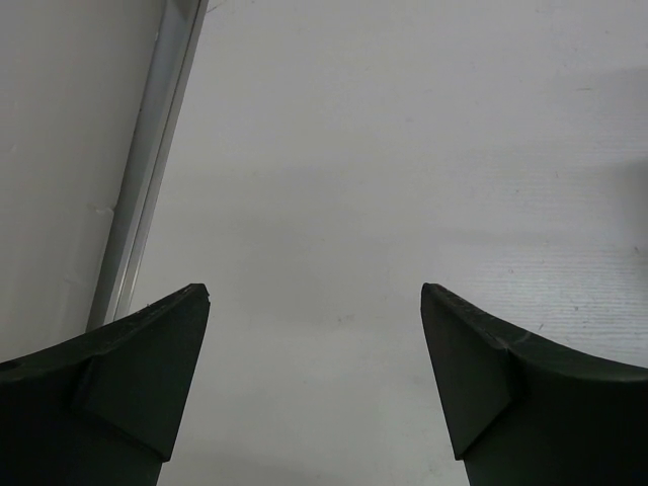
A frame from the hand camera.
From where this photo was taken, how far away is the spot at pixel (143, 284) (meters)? That's 0.366 meters.
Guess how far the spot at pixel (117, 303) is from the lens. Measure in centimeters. Somewhere near 39.9 centimeters.
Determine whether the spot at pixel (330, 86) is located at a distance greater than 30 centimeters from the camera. yes
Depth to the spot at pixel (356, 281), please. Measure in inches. That's 12.8 inches.
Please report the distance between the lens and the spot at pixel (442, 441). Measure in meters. About 0.275 meters from the camera.
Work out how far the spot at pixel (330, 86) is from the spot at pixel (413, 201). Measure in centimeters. Looks like 15.3 centimeters.
